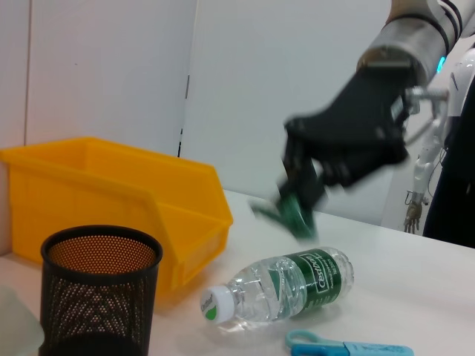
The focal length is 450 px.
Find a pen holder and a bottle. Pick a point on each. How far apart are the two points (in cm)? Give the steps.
Pen holder: pixel (100, 290), depth ≈ 29.2 cm
Bottle: pixel (278, 285), depth ≈ 42.8 cm
Offset in the image plane ≈ 13.1 cm
Depth offset = 42.8 - 29.2 = 13.6 cm
Straight-line distance = √(offset in the image plane² + depth offset²) = √(13.1² + 13.6²) = 18.9 cm
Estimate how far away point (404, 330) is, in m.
0.474
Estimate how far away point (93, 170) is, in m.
0.585
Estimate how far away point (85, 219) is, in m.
0.447
